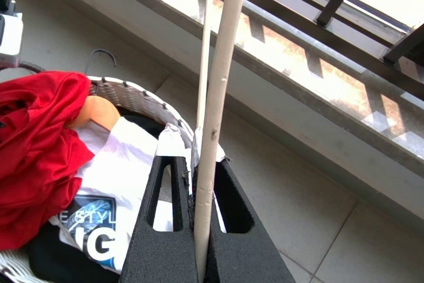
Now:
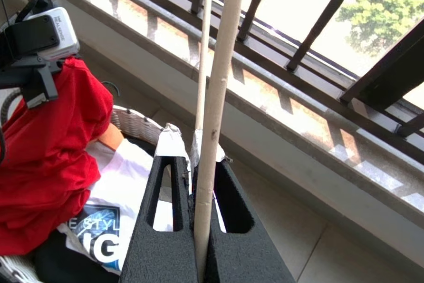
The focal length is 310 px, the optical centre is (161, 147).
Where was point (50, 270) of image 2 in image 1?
[44, 264]
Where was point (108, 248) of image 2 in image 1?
[103, 245]
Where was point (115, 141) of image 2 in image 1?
[109, 121]
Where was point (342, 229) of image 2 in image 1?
[375, 206]
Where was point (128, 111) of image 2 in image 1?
[125, 83]
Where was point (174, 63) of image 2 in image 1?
[181, 22]
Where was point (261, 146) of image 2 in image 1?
[284, 115]
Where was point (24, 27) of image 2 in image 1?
moved
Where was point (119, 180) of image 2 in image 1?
[115, 165]
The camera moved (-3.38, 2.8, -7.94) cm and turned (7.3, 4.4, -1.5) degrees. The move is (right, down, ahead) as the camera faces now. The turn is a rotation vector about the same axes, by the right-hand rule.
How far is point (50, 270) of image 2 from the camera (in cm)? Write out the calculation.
Same point in image 1: (44, 264)
Lens distortion: small
Without the rotation = (44, 264) rotated by (-7.3, -4.4, 1.5) degrees = (4, 313)
Parallax in x = 4 − 50 = -46 px
Pixels from centre = 4 − 161 = -157 px
Depth = (focal length × move right − pixels from centre × move ahead) ÷ parallax = (310 × (-3.38) − (-157) × (-7.94)) ÷ (-46) = (-1047.8 − 1246.58) ÷ (-46) = -2294.38 ÷ (-46) = 49.9 cm
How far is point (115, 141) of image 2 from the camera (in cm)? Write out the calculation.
Same point in image 1: (109, 121)
Lens distortion: small
Without the rotation = (109, 121) rotated by (-7.3, -4.4, 1.5) degrees = (85, 159)
Parallax in x = 85 − 115 = -30 px
Pixels from centre = 85 − 161 = -76 px
Depth = (focal length × move right − pixels from centre × move ahead) ÷ parallax = (310 × (-3.38) − (-76) × (-7.94)) ÷ (-30) = (-1047.8 − 603.44) ÷ (-30) = -1651.24 ÷ (-30) = 55.0 cm
